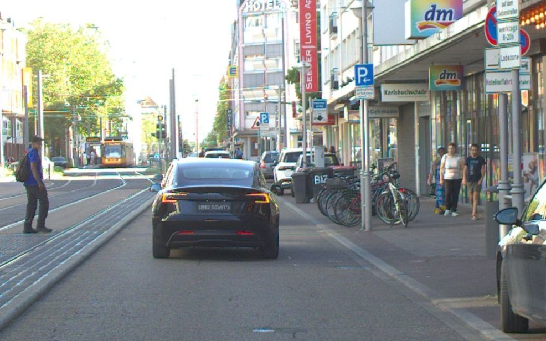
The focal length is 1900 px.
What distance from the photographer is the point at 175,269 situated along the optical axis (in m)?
24.9

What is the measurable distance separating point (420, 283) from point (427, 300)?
2.71 meters

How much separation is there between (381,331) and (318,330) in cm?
57

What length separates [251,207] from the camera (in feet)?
86.0

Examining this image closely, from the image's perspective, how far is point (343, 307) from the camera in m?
18.6

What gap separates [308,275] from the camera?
23.9 meters

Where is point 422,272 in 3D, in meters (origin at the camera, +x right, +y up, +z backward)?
(1.89, -1.28, -24.03)

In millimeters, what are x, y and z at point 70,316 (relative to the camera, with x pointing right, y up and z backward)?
(-1893, -1353, -17673)

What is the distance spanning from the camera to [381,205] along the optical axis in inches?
1427

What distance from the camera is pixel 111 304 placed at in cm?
1907

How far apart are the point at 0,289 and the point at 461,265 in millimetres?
7295

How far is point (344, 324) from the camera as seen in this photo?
1686 centimetres

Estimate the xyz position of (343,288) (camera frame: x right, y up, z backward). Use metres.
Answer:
(0.80, -1.32, -21.48)

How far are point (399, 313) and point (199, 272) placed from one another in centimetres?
640

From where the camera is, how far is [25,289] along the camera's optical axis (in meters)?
19.8

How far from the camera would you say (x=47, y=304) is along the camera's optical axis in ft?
61.4
